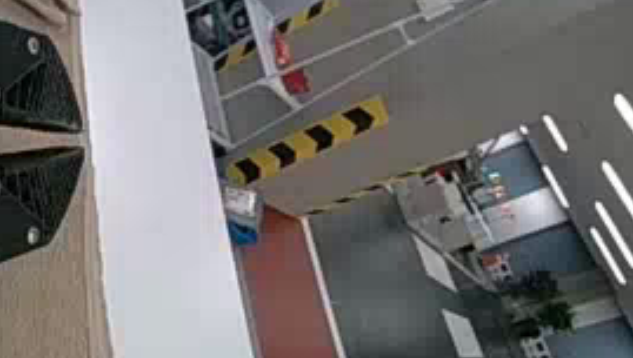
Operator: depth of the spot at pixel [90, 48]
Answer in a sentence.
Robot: I'd say 0.41 meters.
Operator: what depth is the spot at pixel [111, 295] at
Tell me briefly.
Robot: Around 0.32 meters.
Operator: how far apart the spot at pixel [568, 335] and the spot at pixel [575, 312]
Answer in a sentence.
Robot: The distance is about 0.60 meters.
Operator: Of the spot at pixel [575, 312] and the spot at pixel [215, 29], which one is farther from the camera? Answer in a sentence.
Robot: The farther one is the spot at pixel [575, 312].
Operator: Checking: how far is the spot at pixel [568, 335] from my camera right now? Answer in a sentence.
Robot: I'd say 13.71 meters.
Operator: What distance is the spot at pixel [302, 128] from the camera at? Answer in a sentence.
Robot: I'd say 2.30 meters.
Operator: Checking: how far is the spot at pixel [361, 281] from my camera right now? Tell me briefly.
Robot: Approximately 3.86 meters.
